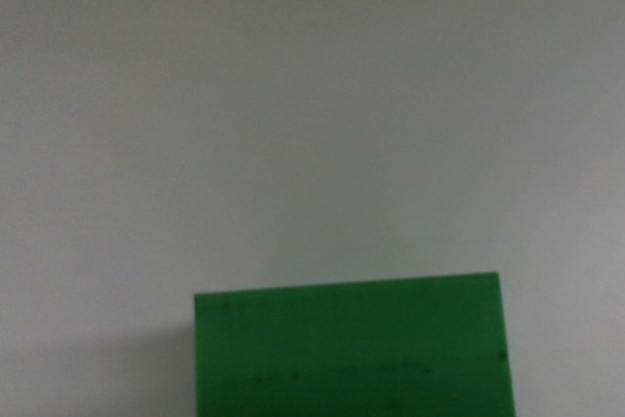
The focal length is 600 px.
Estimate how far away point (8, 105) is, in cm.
16.1
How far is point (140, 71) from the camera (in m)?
0.163
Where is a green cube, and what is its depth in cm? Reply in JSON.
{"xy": [356, 377], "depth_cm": 9.0}
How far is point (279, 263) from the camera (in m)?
0.159
